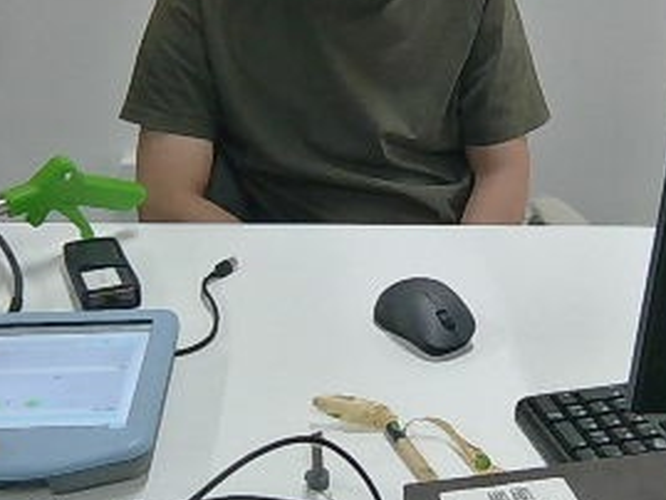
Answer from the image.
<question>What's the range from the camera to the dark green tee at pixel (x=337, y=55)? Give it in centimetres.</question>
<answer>~138.9 cm</answer>
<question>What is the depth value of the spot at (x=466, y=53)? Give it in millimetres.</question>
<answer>~1416 mm</answer>
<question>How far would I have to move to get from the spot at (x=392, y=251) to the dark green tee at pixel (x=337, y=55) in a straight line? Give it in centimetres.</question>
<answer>~33.1 cm</answer>
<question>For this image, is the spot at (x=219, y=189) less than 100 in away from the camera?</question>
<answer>yes</answer>
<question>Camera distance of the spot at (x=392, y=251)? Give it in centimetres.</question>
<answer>~116.4 cm</answer>
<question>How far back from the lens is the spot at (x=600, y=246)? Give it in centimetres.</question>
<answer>~117.1 cm</answer>
